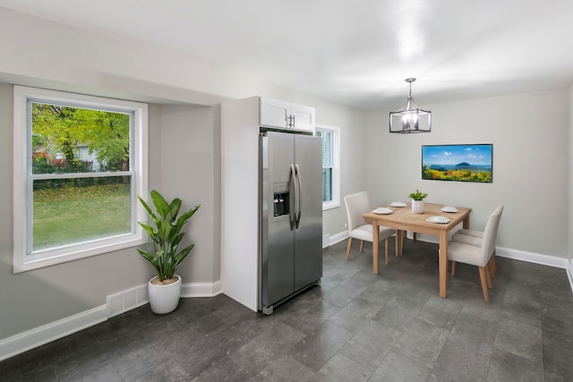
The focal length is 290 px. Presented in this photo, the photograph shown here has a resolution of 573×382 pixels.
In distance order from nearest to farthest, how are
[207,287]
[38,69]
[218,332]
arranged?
[38,69], [218,332], [207,287]

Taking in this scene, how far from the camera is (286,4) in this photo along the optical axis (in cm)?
193

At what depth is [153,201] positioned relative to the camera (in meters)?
2.93

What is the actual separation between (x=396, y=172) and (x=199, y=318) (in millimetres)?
4345

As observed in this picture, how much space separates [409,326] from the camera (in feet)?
8.72

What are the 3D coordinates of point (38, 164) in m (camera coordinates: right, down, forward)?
(-2.09, -0.23, 2.48)

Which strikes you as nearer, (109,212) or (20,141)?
(20,141)

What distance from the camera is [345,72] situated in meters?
3.39

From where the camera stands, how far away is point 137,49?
8.46 feet

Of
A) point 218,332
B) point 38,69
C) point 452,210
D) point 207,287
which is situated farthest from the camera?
point 452,210

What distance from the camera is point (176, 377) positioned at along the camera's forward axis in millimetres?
2053

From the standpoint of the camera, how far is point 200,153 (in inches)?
126

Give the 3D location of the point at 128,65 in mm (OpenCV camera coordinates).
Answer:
(-1364, -1082, 2533)

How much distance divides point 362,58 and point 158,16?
6.13 feet

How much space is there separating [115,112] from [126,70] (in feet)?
1.84

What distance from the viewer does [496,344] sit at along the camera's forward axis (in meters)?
2.38

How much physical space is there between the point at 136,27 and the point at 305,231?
7.98 feet

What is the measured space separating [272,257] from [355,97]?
3001mm

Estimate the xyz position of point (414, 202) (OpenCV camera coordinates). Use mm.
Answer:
(1821, 165, 4160)

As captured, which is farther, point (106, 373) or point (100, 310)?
point (100, 310)

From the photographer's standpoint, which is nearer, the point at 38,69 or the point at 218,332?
the point at 38,69

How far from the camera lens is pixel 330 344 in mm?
2398

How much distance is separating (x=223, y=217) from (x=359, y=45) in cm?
221
